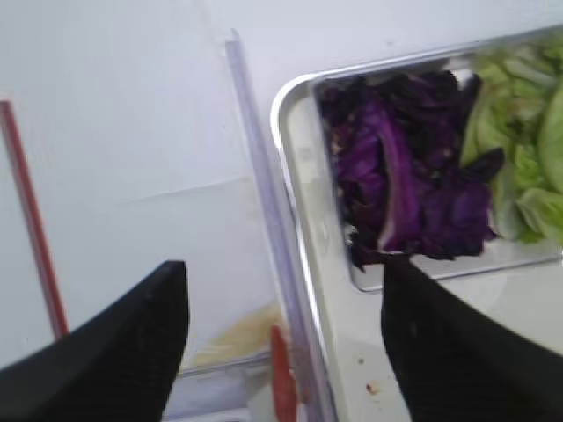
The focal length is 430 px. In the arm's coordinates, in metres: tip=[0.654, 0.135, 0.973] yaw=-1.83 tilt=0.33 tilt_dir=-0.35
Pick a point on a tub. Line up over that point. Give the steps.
Tub: at (458, 263)
Spot straight below the gripper: (273, 217)
Offset right in the picture ≈ 0.131 m
Offset up in the picture ≈ -0.034 m
Picture right, in the arm's axes = (cos(yaw), sin(yaw)) = (cos(-1.83), sin(-1.83)) = (-0.256, -0.967)
Picture up, in the arm's axes = (-sin(yaw), cos(yaw)) = (0.967, -0.256)
Move = offset right × picture right + offset up × picture up = 0.131 × (-0.256, -0.967) + (-0.034) × (0.967, -0.256) = (-0.066, -0.118) m
Goal = tip + move = (0.654, 0.135) + (-0.066, -0.118) = (0.588, 0.017) m
Distance to move = √((-0.066)² + (-0.118)²) = 0.135 m
Lined up to begin with (within 0.02 m)? 0.135 ≥ 0.02, so no
